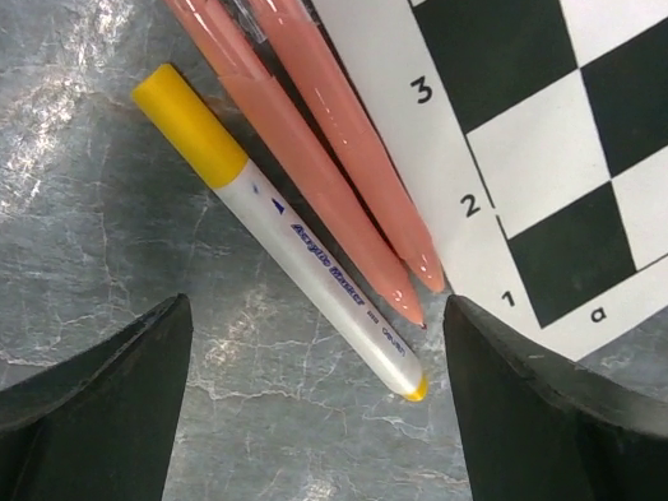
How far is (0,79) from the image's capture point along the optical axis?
125 mm

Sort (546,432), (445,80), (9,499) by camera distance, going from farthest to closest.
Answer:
(445,80) > (546,432) > (9,499)

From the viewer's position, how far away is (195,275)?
0.15 meters

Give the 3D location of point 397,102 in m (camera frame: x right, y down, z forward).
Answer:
(0.017, -0.039, 0.145)

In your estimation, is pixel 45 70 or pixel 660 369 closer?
pixel 45 70

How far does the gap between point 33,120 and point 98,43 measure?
0.02 metres

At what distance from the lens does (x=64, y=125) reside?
131 mm

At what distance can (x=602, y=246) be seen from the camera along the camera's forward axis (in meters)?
0.18

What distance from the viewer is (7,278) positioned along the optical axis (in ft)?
0.47

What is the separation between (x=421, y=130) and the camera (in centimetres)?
14.9

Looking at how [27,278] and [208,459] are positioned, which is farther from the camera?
[208,459]

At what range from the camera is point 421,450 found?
0.647 feet

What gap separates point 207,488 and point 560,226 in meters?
0.14

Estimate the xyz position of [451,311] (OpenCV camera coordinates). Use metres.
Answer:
(0.030, 0.016, 0.141)

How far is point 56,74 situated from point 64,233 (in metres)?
0.04

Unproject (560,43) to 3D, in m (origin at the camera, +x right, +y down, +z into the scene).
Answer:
(0.061, -0.056, 0.148)

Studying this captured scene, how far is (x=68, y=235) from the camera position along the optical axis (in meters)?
0.14

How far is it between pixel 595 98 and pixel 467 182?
4.4 centimetres

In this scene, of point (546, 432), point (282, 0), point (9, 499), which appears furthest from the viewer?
point (282, 0)

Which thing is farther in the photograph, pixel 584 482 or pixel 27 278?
pixel 27 278

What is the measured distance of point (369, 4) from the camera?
134 millimetres

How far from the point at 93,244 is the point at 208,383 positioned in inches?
2.16
